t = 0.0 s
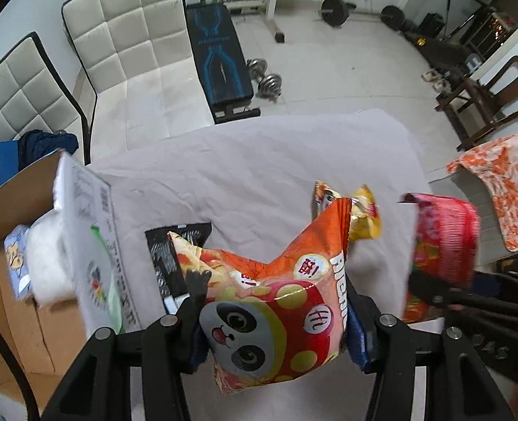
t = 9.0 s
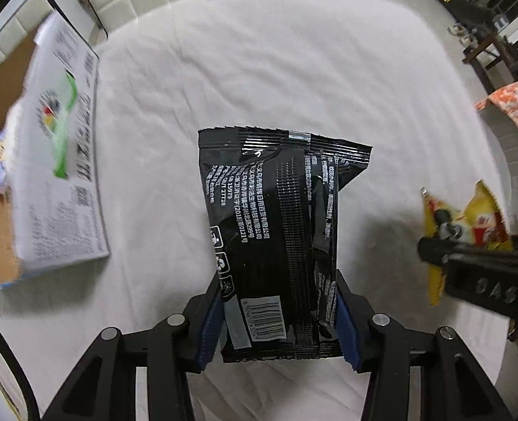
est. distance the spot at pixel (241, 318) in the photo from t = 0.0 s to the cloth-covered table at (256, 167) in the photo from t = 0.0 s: 23.6 cm
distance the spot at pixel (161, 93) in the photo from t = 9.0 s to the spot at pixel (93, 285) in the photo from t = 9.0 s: 21.6 cm
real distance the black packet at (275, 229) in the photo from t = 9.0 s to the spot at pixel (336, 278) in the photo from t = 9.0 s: 3.9 cm
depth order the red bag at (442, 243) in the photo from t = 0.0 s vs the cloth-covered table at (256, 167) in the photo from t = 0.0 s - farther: The cloth-covered table
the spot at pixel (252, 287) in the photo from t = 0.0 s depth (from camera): 7.5 cm
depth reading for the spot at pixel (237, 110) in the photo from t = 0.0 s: 116.9 cm
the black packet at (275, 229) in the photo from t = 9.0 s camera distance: 9.7 cm
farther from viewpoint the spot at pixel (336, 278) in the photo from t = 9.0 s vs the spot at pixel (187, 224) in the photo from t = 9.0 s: The spot at pixel (187, 224) in the photo from t = 9.0 s
